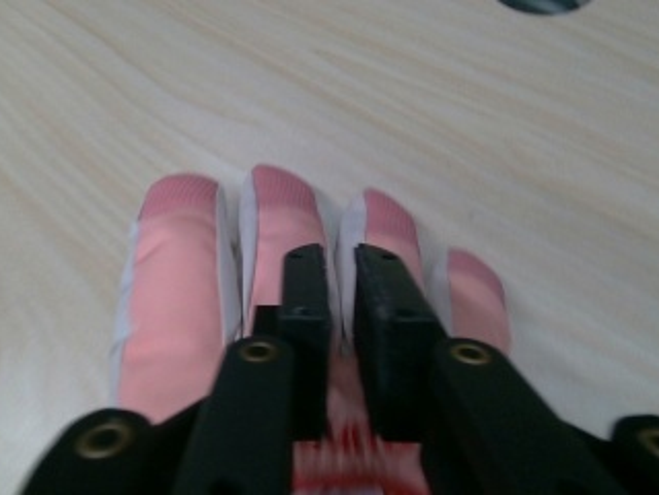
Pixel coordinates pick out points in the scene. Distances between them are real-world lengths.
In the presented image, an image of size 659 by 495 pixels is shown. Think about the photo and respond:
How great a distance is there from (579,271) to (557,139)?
0.178 feet

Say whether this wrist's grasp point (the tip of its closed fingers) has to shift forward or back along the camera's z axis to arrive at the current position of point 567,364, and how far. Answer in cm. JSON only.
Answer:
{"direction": "forward", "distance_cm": 3.1}

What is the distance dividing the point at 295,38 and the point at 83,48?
110 mm

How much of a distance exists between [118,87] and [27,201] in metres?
0.068

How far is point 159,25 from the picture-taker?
0.222m

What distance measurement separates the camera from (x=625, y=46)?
19.5cm

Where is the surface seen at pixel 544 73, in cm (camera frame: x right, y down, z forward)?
(8.8, -7.2, 19.2)

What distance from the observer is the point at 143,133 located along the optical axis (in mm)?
193

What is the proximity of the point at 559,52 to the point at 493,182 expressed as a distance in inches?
2.86

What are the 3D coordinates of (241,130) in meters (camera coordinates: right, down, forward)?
(-0.038, -0.050, 0.190)

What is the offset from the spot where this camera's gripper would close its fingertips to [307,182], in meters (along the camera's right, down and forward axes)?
(-0.009, -0.032, 0.064)

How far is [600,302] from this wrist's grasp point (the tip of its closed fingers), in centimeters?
9.6

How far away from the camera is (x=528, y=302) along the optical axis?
0.152 m

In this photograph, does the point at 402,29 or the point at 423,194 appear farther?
the point at 402,29

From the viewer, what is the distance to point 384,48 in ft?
0.671

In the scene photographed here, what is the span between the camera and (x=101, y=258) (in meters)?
0.168

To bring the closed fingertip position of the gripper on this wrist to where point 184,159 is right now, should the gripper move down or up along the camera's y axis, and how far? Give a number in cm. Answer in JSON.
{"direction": "up", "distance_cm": 4.4}

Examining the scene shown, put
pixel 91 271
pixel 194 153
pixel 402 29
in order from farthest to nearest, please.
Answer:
pixel 402 29
pixel 194 153
pixel 91 271

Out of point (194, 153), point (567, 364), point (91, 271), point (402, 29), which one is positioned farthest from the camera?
point (402, 29)

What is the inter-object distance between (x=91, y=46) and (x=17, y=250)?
115 mm

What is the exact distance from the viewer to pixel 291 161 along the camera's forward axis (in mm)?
182

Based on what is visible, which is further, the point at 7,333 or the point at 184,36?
the point at 184,36

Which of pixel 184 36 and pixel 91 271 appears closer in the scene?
pixel 91 271

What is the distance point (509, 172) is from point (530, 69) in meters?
0.053

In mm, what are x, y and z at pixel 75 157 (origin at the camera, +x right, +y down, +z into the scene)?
(-113, -40, 190)

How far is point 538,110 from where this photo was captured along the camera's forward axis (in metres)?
0.184

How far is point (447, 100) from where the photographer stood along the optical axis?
190 millimetres
